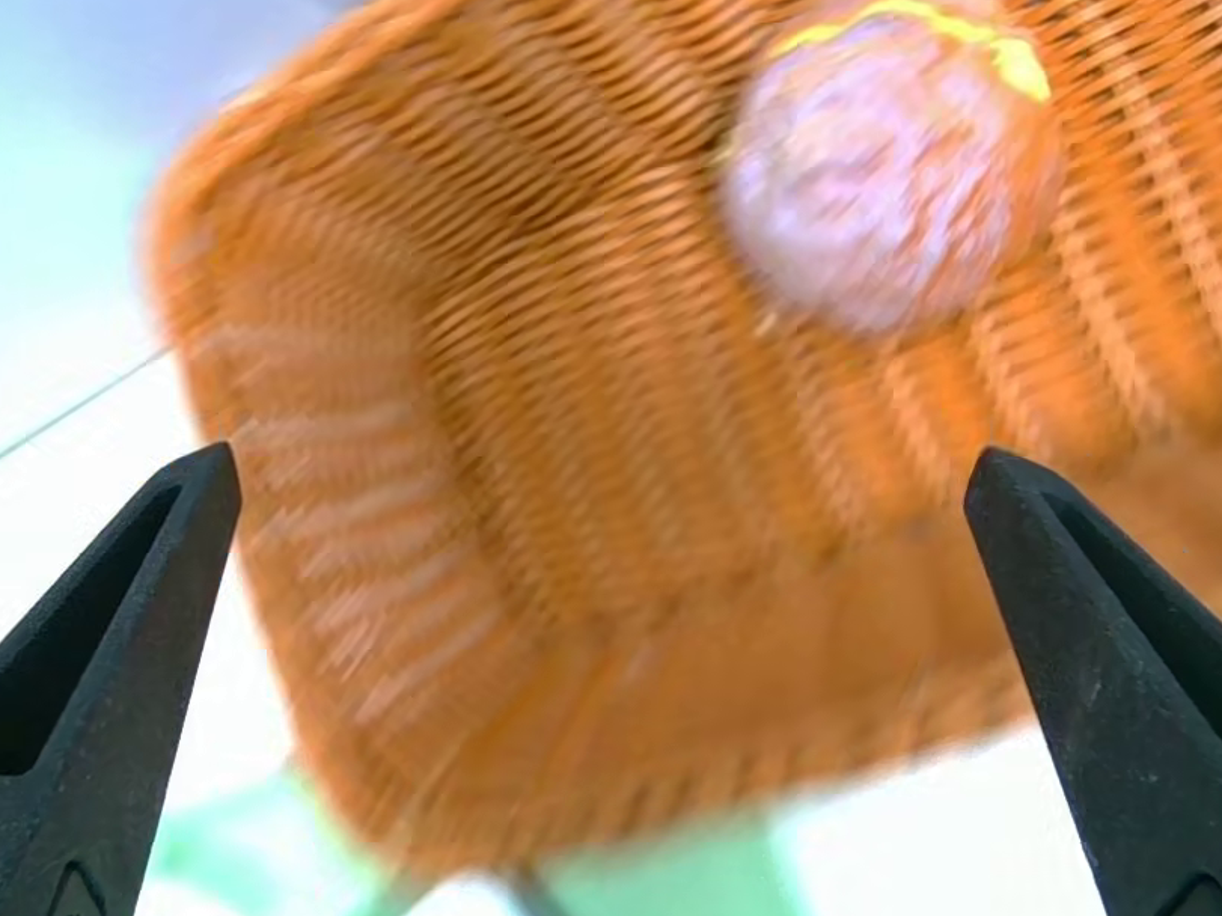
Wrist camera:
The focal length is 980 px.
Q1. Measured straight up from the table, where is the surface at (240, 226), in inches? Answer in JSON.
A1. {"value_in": 3}

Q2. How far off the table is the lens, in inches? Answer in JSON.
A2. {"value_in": 11}

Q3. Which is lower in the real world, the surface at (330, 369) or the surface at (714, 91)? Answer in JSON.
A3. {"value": "surface at (714, 91)"}

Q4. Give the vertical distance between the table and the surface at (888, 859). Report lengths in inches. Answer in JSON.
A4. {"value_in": 0}

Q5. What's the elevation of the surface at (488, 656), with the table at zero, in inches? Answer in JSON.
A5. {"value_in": 1}

